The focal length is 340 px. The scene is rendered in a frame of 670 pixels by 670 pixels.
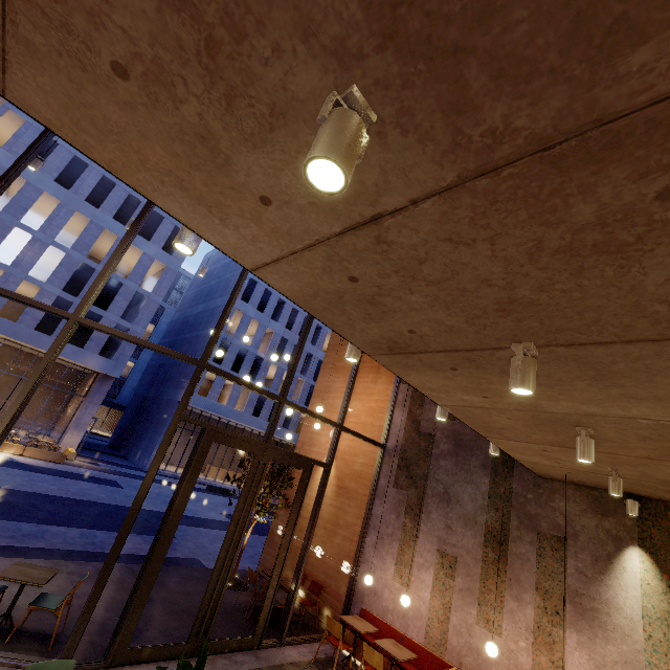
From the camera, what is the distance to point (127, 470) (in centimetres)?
2494

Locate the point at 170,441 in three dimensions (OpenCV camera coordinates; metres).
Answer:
(-2.84, 1.83, 5.77)

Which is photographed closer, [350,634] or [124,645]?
[124,645]

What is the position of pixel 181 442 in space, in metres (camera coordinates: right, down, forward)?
(-16.52, 11.56, 36.09)

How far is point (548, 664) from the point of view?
18.8 feet

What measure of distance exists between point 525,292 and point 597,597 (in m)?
6.96

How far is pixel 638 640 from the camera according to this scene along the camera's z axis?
5211 mm

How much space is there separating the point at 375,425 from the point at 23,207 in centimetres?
2803

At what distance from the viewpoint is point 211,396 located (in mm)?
30812

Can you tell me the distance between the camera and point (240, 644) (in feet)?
20.9

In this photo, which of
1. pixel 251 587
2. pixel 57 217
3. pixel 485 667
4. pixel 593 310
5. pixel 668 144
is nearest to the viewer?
pixel 668 144

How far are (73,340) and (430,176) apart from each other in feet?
124

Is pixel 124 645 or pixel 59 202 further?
pixel 59 202

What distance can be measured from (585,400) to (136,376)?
2198 inches

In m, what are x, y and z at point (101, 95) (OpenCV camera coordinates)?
(-1.03, -1.06, 1.48)

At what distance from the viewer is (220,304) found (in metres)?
33.9

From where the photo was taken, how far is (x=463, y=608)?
686 centimetres

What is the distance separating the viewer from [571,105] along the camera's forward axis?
102 cm

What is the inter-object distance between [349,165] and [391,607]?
967cm

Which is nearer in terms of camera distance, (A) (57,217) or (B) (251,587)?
(B) (251,587)

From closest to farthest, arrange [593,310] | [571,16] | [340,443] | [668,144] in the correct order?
[571,16]
[668,144]
[593,310]
[340,443]

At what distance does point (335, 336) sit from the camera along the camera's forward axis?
1399cm

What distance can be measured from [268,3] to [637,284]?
1889 mm
